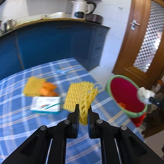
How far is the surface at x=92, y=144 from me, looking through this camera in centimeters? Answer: ~14.9 centimetres
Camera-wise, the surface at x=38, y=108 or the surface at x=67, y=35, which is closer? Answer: the surface at x=38, y=108
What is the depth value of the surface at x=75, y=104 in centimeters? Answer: ~12.4 centimetres
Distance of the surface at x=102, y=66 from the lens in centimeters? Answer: ~147.9 centimetres
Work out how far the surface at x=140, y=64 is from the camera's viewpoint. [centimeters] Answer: ~95.7 centimetres
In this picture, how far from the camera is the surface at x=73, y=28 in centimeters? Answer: ~57.0 centimetres
